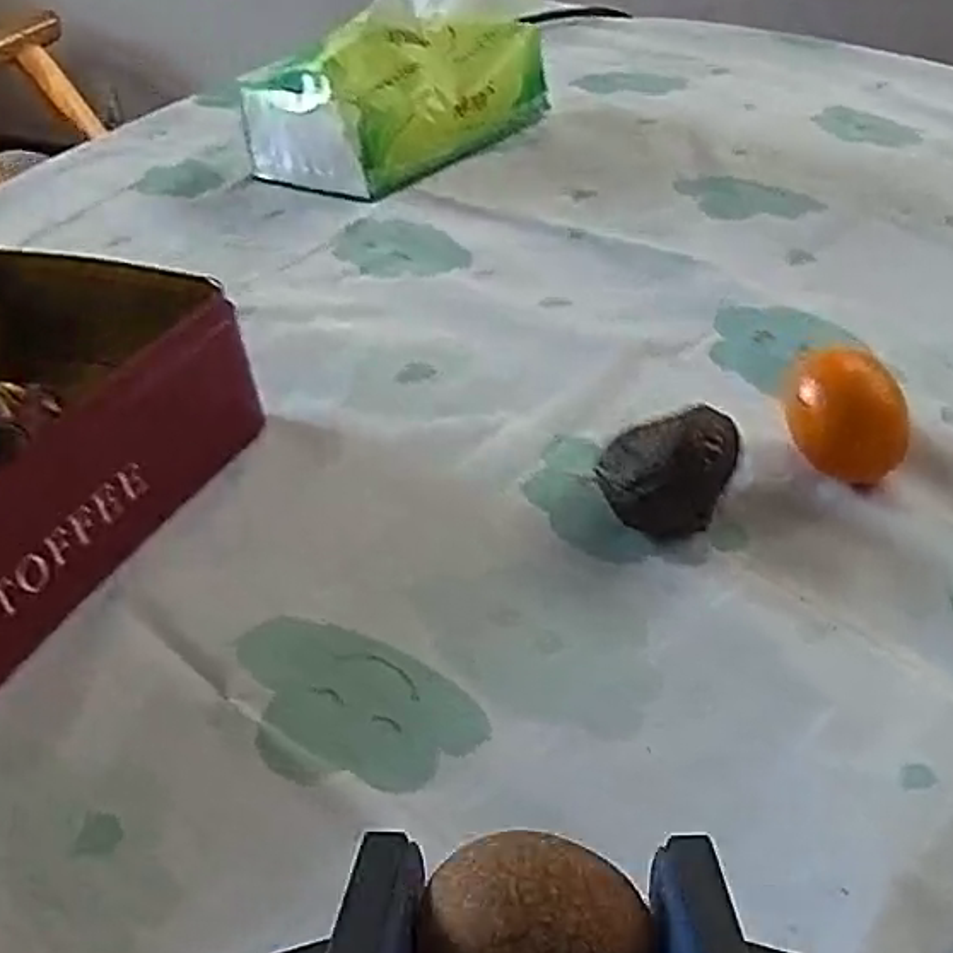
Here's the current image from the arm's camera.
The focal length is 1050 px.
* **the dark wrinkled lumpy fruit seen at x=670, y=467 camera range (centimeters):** 26.2
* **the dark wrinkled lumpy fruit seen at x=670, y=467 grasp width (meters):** 0.036
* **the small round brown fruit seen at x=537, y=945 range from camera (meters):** 0.105
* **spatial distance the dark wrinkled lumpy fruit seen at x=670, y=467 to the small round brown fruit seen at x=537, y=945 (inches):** 6.9
